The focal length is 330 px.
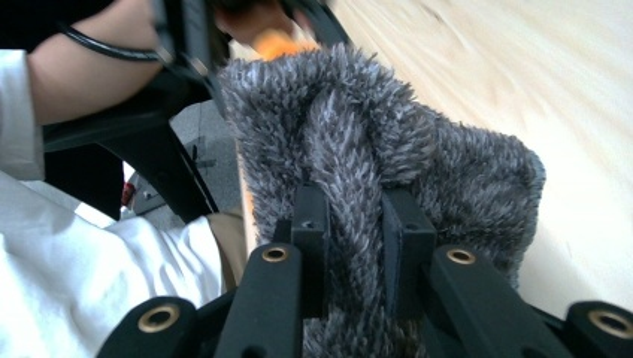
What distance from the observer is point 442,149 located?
3.73 inches

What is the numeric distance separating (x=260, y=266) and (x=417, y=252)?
36 mm

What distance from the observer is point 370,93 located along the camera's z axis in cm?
8.5

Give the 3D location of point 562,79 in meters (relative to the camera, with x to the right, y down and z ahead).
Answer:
(0.200, -0.081, 0.261)

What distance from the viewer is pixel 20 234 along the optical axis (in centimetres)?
33.0

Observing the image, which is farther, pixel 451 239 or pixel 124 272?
pixel 124 272

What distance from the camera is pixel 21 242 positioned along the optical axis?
0.325 metres

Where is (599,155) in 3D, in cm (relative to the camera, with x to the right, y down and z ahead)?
(19.0, -1.6, 21.6)

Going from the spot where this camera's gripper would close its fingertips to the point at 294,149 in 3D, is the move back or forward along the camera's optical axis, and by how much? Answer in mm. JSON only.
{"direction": "back", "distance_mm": 23}

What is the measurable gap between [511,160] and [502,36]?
284mm

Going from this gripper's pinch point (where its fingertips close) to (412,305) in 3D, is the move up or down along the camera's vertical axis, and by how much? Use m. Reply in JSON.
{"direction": "down", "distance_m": 0.022}

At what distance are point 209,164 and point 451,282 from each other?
4.961 ft

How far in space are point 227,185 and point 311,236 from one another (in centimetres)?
134.0

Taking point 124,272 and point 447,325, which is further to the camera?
point 124,272

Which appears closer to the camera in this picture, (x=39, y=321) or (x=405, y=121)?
(x=405, y=121)

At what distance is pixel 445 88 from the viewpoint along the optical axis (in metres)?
0.300

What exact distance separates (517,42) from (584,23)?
0.054 m

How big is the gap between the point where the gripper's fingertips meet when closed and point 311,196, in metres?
0.028

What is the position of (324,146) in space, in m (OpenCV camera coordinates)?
(0.002, -0.009, 0.085)

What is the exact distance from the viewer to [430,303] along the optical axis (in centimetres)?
7.1

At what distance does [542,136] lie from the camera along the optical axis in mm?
238

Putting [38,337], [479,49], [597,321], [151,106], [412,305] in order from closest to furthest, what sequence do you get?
[597,321], [412,305], [38,337], [479,49], [151,106]

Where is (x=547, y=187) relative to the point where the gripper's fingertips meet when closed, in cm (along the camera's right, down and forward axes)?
(14.6, -0.3, 10.3)

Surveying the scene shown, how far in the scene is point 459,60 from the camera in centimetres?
31.6

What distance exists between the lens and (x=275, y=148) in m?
0.088

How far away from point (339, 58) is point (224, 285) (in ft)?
1.064

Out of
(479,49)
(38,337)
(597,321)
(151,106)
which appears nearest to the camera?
(597,321)
